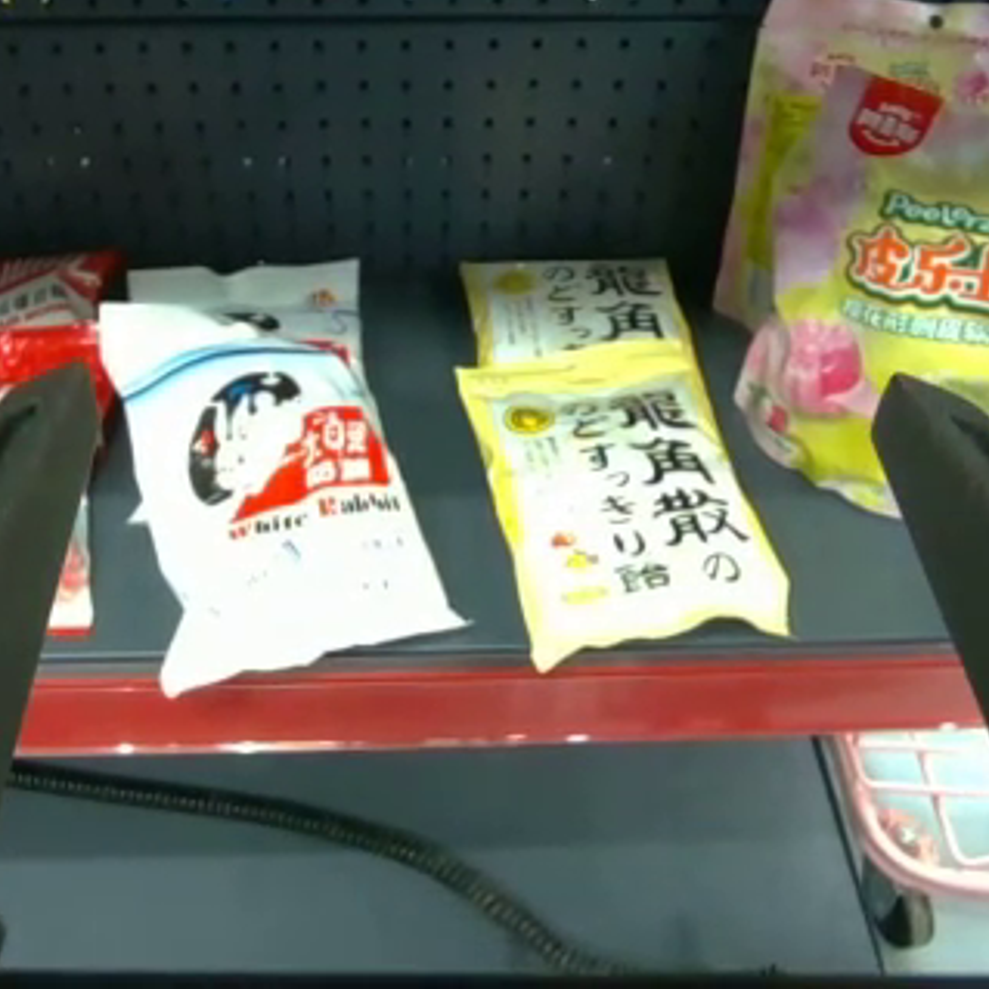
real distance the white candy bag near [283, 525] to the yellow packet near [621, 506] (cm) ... 15.9
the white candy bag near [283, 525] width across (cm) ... 11.2
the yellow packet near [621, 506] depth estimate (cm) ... 48.1
